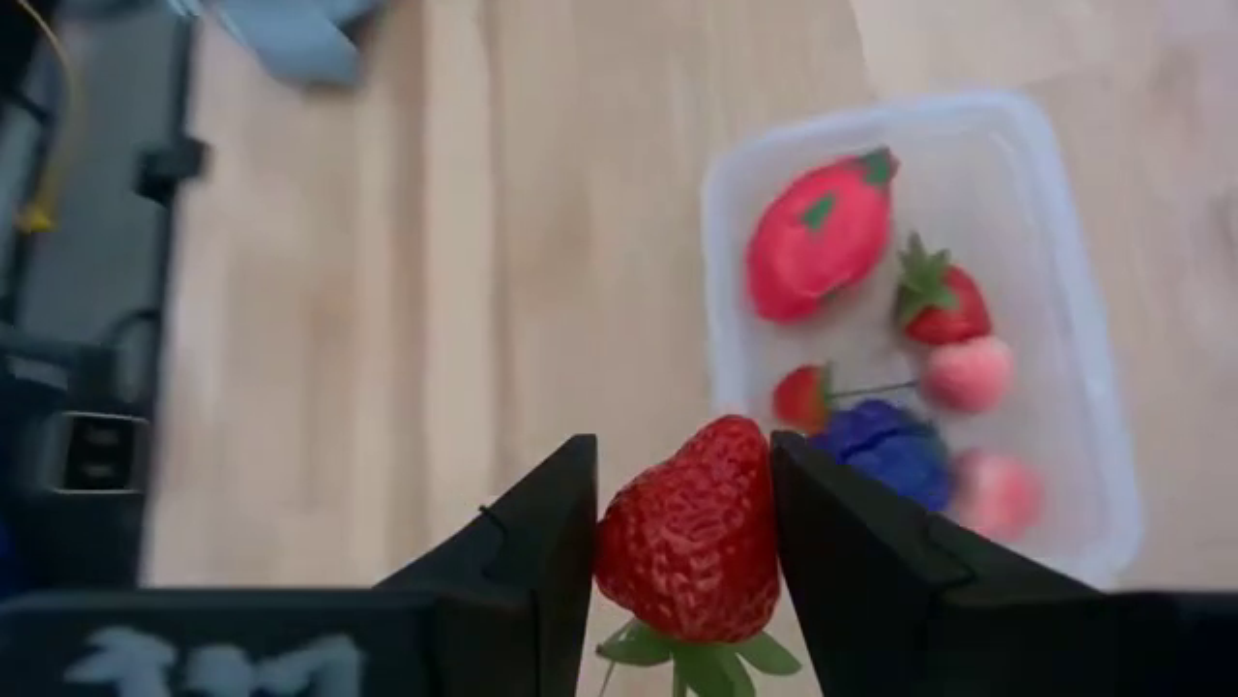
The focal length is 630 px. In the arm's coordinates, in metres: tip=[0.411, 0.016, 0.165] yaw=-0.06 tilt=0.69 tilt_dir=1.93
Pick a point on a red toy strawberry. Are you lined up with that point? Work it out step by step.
Red toy strawberry: pixel (687, 527)
Spot straight below the gripper: (681, 458)
Offset right in the picture ~ 0.006 m
Offset up in the picture ~ -0.011 m
Picture right, in the arm's axes = (cos(yaw), sin(yaw)) = (cos(-0.06), sin(-0.06)) = (0.998, -0.060)
Picture up, in the arm's axes = (-sin(yaw), cos(yaw)) = (0.060, 0.998)
Move = offset right * picture right + offset up * picture up = 0.006 * (0.998, -0.060) + (-0.011) * (0.060, 0.998) = (0.005, -0.011) m
New position = tip + move = (0.411, 0.016) + (0.005, -0.011) = (0.416, 0.005) m
Distance to move = sqrt(0.005**2 + (-0.011)**2) = 0.012 m
Lined up (within 0.02 m)? 0.012 < 0.02, so yes
